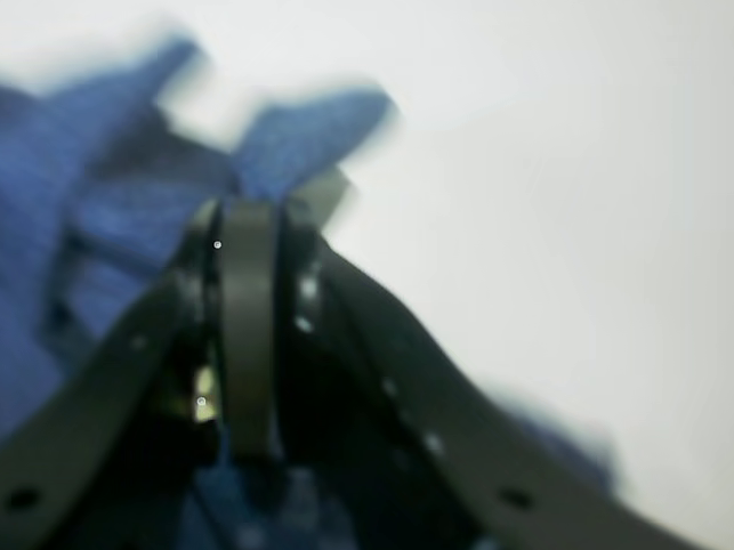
How far does point <564, 156> lie from the point of view of this shot? 0.254 meters
the depth at point <94, 38>? 0.215 meters
Depth estimate for point <508, 469>, please. 0.063 meters
nearer the camera? point <79, 260> or point <482, 314> point <79, 260>
What distance is point <515, 162> from the camera at? 0.248 meters
In this picture, how far from the camera is point <621, 129>? 0.263 meters
Please estimate how far point <515, 162> lies from point <79, 260>. 0.163 meters
I want to know how far point <508, 469> is from point <482, 314>. 0.172 meters
